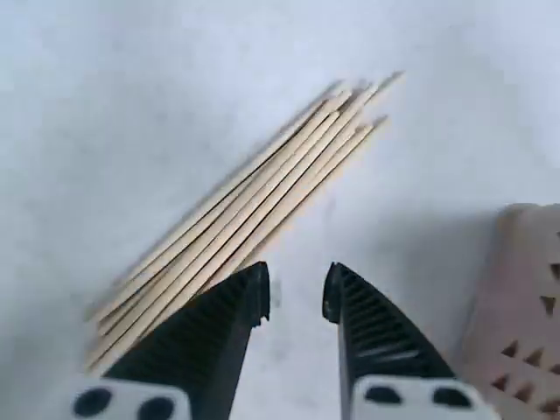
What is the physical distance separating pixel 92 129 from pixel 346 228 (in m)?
0.16

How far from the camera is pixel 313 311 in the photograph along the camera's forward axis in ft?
0.74

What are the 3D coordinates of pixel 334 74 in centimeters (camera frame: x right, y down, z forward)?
(3.6, -8.0, 24.4)

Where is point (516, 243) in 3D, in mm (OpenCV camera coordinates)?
(136, 22, 225)

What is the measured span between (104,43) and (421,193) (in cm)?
21.0

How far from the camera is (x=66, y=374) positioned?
0.21 m

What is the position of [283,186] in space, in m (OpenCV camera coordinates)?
(0.005, -0.011, 0.233)

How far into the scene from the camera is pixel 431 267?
0.23m

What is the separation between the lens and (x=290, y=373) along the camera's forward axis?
22.1 cm

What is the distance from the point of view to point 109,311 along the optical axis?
0.714ft

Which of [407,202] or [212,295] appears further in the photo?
[407,202]

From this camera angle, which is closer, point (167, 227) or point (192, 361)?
point (192, 361)

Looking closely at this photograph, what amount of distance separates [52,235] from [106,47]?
0.11 m

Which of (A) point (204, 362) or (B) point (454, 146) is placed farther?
(B) point (454, 146)

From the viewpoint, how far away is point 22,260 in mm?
218

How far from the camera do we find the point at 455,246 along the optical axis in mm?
236

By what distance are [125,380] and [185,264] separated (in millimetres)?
142

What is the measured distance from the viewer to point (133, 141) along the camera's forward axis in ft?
0.76

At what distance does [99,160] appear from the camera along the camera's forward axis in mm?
229

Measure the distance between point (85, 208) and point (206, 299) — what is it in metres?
0.14

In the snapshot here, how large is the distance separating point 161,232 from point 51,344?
8.2 centimetres
